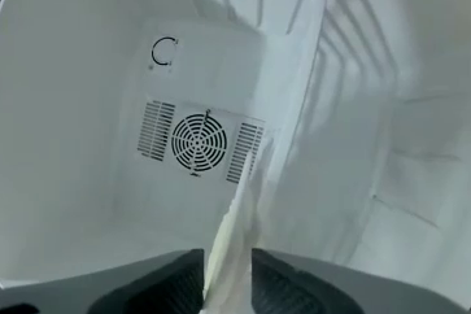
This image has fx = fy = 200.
**width of the round fan grille?
A: 78 mm B: 10 mm C: 40 mm D: 20 mm**
A

**How far away does the round fan grille sit from the point where this was shot?
A: 170 mm B: 266 mm C: 417 mm D: 109 mm**
B

